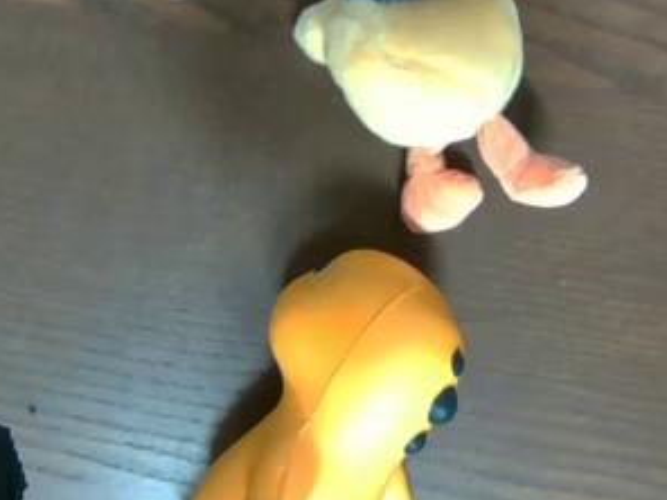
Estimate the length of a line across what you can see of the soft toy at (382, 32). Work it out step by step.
True size ~ 8.0 cm
Endpoints: (302, 49), (514, 5)
Size in the image = sqrt((514 - 302)**2 + (49 - 5)**2) = 217 px
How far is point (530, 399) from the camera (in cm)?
30.0
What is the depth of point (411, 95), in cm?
24.0
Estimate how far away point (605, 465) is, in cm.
30.3
